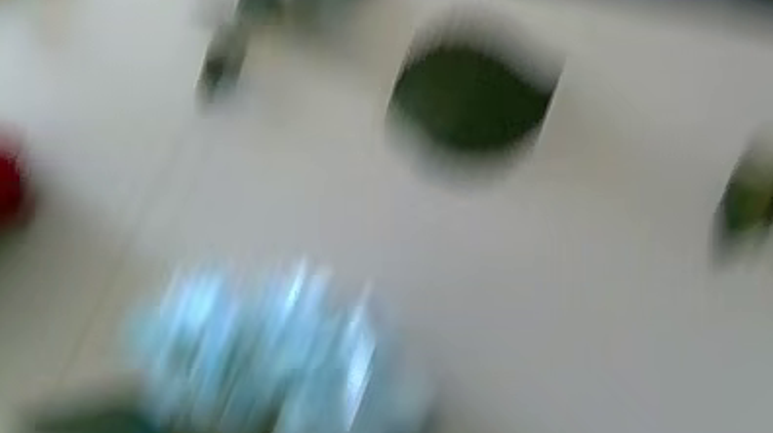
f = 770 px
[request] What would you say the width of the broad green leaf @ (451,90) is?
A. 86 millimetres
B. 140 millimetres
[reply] A
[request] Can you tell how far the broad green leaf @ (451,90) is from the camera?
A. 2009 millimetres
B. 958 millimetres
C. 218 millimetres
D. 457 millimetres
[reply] D
